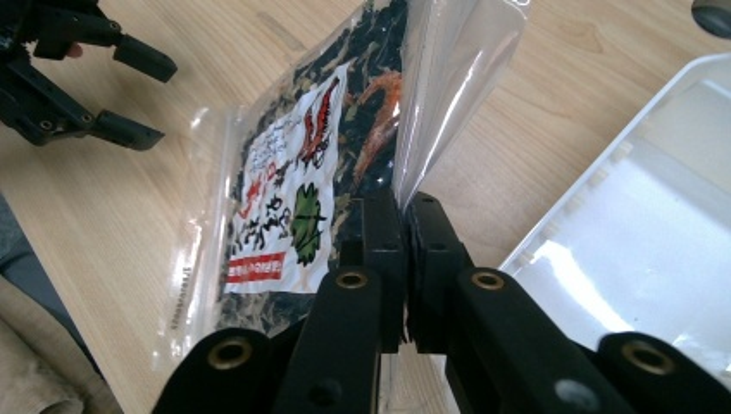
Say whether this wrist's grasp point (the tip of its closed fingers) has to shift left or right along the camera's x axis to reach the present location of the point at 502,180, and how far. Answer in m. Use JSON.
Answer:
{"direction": "right", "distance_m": 0.088}

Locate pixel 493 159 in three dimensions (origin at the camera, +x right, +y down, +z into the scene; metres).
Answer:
(0.093, -0.035, 0.266)

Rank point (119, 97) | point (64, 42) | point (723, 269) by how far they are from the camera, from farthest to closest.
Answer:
point (119, 97)
point (64, 42)
point (723, 269)

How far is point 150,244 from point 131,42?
0.147 meters

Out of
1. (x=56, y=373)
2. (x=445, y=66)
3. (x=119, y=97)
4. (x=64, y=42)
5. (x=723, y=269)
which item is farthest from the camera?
(x=119, y=97)

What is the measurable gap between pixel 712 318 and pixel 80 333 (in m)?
0.409

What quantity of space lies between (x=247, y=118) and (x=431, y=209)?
0.232 meters

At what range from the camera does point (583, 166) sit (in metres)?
0.258

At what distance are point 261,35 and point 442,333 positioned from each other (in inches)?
12.50

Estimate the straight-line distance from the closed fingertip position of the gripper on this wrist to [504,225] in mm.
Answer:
164

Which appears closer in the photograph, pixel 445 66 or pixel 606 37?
pixel 445 66

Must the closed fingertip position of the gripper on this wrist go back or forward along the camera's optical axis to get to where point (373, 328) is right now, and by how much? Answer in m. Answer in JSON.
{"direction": "back", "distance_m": 0.051}

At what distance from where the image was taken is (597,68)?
0.279 meters

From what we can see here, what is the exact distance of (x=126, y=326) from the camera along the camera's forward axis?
260 mm

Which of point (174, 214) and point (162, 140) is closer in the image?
point (174, 214)

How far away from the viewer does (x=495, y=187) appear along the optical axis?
0.260 meters

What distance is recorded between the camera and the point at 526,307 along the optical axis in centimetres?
6.6

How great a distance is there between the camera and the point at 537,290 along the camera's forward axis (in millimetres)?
235

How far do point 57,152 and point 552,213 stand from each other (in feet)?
1.231

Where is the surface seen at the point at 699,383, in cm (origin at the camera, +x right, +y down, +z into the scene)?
(4.8, 2.5, 5.3)

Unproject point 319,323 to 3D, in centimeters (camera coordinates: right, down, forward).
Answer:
(-0.7, 1.9, 6.3)

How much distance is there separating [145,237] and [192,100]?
11.8cm

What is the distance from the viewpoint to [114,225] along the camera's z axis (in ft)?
0.930

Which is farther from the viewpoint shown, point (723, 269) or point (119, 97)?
point (119, 97)

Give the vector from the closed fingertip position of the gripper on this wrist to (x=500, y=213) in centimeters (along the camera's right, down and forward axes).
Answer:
(8.4, -0.5, 14.2)

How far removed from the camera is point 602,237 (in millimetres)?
240

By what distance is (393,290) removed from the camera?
82mm
